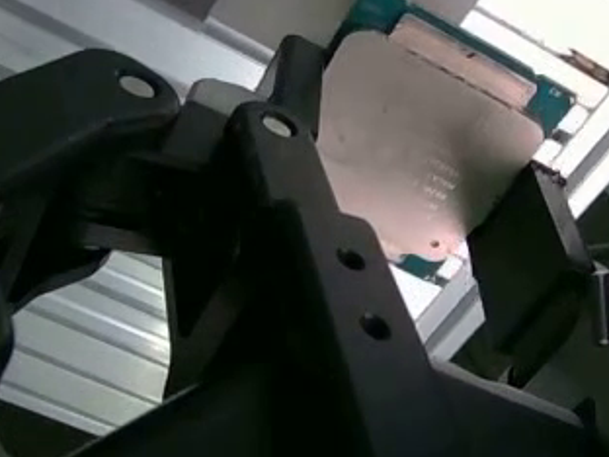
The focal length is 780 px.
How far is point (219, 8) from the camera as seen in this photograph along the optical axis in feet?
1.228

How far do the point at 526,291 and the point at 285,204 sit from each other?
60 millimetres

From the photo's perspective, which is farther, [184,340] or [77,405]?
[77,405]

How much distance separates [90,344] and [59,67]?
0.461 metres

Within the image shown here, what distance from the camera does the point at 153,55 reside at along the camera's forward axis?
1.315 feet

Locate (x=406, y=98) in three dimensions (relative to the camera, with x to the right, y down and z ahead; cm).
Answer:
(1.9, -2.4, 13.9)

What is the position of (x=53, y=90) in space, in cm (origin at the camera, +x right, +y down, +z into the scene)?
(-3.1, -1.7, 9.8)

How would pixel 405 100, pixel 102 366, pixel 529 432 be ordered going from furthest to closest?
pixel 102 366 > pixel 405 100 > pixel 529 432

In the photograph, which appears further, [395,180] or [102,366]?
[102,366]

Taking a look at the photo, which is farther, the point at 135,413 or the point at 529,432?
the point at 135,413

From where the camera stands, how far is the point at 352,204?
15.4 centimetres

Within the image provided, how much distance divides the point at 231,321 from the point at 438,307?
40.3cm

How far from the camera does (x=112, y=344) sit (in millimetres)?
537

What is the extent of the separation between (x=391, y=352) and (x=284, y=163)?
0.034 meters

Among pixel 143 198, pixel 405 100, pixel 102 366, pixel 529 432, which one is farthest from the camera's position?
pixel 102 366

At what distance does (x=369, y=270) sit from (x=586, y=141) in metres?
0.351

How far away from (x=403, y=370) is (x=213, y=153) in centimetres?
4.8

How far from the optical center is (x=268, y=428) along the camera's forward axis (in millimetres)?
74

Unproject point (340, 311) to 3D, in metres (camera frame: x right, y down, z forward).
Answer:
(0.004, 0.008, 0.078)

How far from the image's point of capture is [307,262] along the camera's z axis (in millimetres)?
84

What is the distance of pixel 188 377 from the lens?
0.323 ft

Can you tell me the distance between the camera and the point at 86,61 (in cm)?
10.6

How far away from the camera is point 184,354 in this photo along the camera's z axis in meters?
0.101
